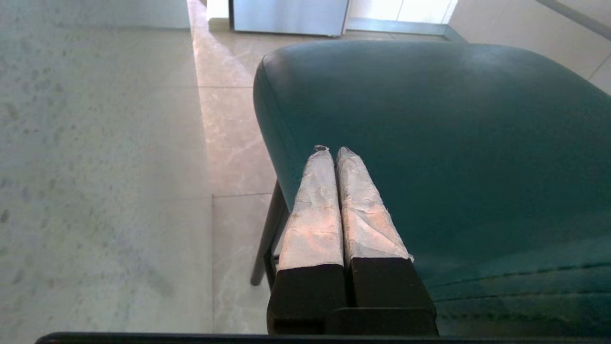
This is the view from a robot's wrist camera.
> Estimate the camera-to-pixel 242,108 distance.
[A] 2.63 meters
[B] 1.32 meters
[B] 1.32 meters
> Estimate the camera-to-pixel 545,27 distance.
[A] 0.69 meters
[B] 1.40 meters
[B] 1.40 meters
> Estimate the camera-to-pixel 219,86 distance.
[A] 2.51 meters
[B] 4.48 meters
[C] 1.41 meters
[C] 1.41 meters
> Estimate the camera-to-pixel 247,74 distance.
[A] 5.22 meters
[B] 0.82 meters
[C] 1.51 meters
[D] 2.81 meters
[C] 1.51 meters
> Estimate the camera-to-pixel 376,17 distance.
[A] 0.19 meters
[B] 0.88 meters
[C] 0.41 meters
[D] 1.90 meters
[D] 1.90 meters
